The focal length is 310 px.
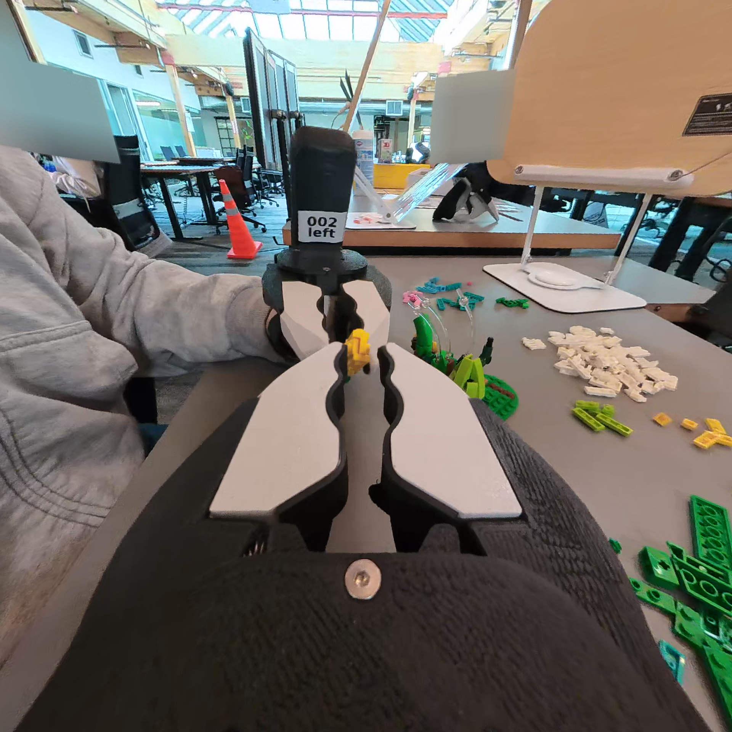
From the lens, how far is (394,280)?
1.783 feet

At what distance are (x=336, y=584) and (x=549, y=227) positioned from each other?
899 mm

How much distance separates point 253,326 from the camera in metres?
0.308

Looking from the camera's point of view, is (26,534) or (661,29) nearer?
(26,534)

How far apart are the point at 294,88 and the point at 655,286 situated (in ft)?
4.632

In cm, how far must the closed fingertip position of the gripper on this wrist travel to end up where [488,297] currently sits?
40.3

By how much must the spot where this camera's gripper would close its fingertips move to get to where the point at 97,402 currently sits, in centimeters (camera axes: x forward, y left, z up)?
(13.3, 24.2, -4.1)

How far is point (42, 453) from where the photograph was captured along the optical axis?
212 mm

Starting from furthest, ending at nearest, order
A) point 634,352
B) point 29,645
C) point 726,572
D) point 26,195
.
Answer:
point 634,352, point 26,195, point 726,572, point 29,645

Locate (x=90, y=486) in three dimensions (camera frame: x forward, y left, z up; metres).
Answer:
(0.243, 0.218, -0.095)

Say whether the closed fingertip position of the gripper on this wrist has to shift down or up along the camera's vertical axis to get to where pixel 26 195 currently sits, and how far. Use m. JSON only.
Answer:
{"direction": "up", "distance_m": 0.137}

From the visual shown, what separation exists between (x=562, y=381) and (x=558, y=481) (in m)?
0.276

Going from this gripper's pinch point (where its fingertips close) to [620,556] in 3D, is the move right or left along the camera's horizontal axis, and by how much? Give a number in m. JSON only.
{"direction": "right", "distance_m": 0.141}

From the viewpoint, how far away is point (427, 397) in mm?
95

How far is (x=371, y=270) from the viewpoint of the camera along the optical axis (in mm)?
253

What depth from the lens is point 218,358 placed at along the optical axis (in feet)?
1.085

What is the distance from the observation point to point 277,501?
0.066 metres

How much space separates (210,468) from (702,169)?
0.577 metres

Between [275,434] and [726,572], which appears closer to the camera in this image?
[275,434]

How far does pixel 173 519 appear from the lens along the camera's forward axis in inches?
2.46

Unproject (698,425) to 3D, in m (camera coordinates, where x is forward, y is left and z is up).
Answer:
(0.255, -0.275, -0.049)

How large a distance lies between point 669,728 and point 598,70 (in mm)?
642

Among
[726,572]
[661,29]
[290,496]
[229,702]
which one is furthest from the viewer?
[661,29]

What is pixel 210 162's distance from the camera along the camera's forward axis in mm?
4137

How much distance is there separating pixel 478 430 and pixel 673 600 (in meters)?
0.170

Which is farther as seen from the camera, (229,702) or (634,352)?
(634,352)

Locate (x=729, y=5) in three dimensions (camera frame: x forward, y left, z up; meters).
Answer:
(0.333, -0.395, 0.391)
